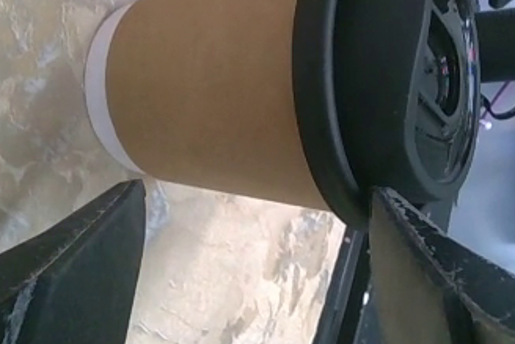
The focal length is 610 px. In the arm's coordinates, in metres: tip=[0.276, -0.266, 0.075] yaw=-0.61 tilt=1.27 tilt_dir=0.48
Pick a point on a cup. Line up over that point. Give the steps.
Cup: pixel (223, 91)
Spot straight below the gripper: (66, 198)
Gap right in the image ≈ 0.001 m
Gap up in the image ≈ 0.027 m
Image right, in the arm's axes = (cos(yaw), sin(yaw)) = (cos(-0.61), sin(-0.61)) = (0.820, -0.573)
Image up, in the arm's axes = (-sin(yaw), cos(yaw)) = (0.573, 0.820)
Move = gap right × image right + gap up × image up = 0.001 × (0.820, -0.573) + 0.027 × (0.573, 0.820) = (0.016, 0.022) m
Target = tip + move = (0.276, -0.266) + (0.016, 0.022) = (0.292, -0.244) m
Length of the move = √(0.016² + 0.022²) = 0.027 m
Lined up before moving (within 0.02 m)? 0.027 ≥ 0.02, so no
